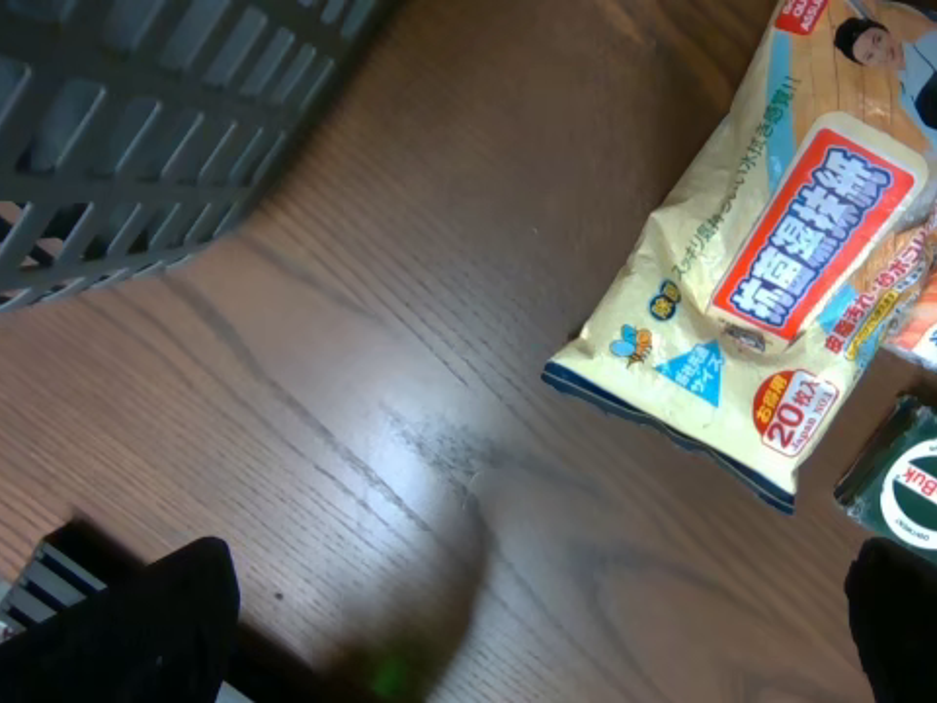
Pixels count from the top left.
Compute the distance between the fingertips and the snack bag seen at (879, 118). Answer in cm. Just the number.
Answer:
23.0
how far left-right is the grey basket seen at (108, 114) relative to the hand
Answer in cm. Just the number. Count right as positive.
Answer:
-11.3
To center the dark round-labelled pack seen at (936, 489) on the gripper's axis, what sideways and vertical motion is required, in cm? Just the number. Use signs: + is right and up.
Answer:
[18.4, -11.0]
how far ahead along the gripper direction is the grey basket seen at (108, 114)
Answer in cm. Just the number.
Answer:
10.6
